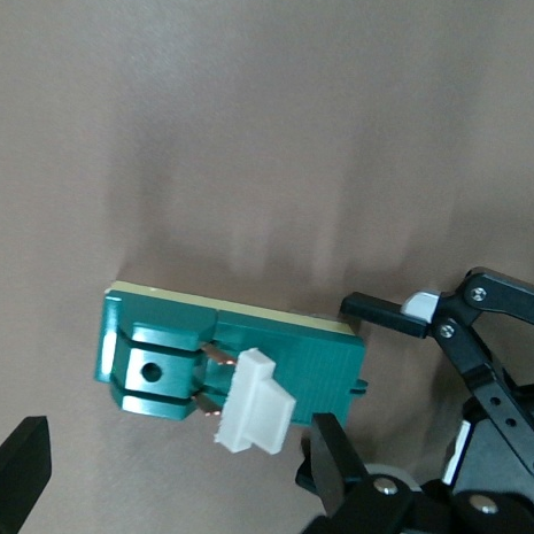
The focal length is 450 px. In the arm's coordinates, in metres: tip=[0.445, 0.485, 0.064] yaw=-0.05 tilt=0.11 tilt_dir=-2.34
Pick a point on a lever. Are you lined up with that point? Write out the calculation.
Lever: at (254, 417)
Spot straight below the gripper: (186, 398)
Offset right in the picture ≈ 0.027 m
Offset up in the picture ≈ 0.002 m
Picture right, in the arm's axes = (cos(yaw), sin(yaw)) = (cos(-0.05), sin(-0.05)) = (0.999, -0.050)
Picture up, in the arm's axes = (-sin(yaw), cos(yaw)) = (0.050, 0.999)
Move = offset right × picture right + offset up × picture up = 0.027 × (0.999, -0.050) + 0.002 × (0.050, 0.999) = (0.027, 0.001) m
Goal = tip + move = (0.445, 0.485) + (0.027, 0.001) = (0.472, 0.486) m
Distance to move = √(0.027² + 0.001²) = 0.027 m
Lined up (within 0.02 m)? 0.027 ≥ 0.02, so no
